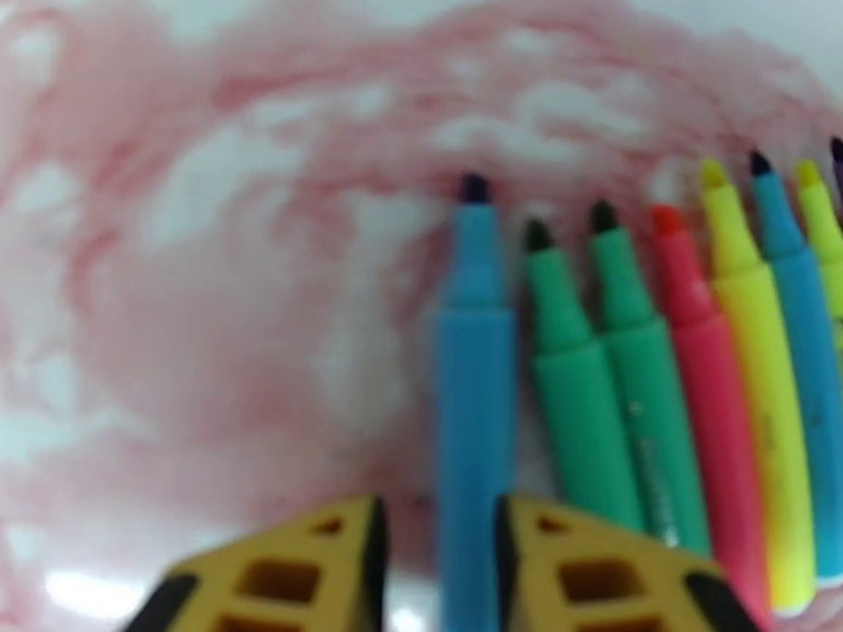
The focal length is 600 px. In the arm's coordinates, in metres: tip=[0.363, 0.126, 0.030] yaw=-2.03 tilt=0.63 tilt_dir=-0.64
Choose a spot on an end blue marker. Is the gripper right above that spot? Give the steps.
End blue marker: at (476, 391)
Where the gripper would land: (451, 503)
Offset right in the picture: about 0.005 m
Offset up in the picture: about 0.021 m
Picture right, in the arm's axes = (cos(yaw), sin(yaw)) = (cos(-2.03), sin(-2.03)) = (-0.443, -0.896)
Picture up, in the arm's axes = (-sin(yaw), cos(yaw)) = (0.896, -0.443)
Move = offset right * picture right + offset up * picture up = 0.005 * (-0.443, -0.896) + 0.021 * (0.896, -0.443) = (0.017, -0.014) m
Goal = tip + move = (0.363, 0.126) + (0.017, -0.014) = (0.380, 0.112) m
Distance to move = sqrt(0.017^2 + (-0.014)^2) = 0.022 m
Lined up (within 0.02 m)? 0.022 >= 0.02, so no
